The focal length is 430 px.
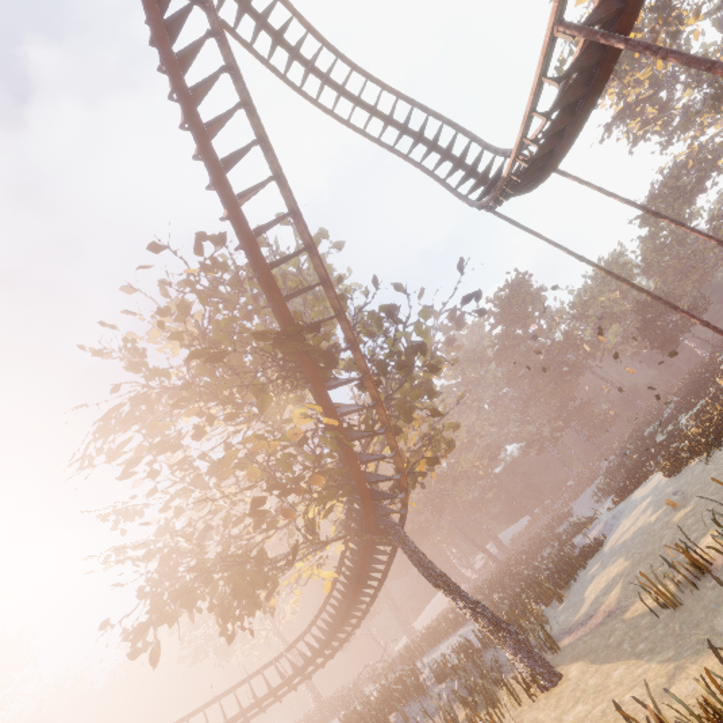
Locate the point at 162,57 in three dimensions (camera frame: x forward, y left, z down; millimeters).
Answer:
(10587, 4764, -7244)

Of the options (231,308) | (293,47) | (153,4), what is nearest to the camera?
(153,4)

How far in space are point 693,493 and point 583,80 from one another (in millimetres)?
15401

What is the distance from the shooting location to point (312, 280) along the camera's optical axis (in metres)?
17.7

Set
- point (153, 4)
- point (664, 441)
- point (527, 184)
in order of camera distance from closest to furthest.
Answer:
point (153, 4) → point (527, 184) → point (664, 441)

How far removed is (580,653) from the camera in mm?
12992

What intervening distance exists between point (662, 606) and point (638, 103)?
63580 millimetres

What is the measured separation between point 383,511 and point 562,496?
67.6 m

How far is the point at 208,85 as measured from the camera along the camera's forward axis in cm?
1069

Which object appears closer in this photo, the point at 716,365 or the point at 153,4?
the point at 153,4

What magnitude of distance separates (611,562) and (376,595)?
1072 cm

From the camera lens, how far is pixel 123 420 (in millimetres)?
14038

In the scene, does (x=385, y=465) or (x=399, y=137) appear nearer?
(x=399, y=137)

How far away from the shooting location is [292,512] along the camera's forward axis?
10783mm

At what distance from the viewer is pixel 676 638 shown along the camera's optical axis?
9.67 meters

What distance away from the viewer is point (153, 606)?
12.2 metres

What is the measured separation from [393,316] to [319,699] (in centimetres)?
4216

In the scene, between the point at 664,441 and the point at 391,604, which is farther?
the point at 391,604

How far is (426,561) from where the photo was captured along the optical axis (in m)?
14.6

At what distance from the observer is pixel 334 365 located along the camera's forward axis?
1245cm

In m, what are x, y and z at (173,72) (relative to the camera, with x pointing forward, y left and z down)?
(10.55, 4.49, -6.87)

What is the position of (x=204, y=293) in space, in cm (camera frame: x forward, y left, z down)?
(1654, 599, -254)

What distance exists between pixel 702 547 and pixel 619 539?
9.31 meters
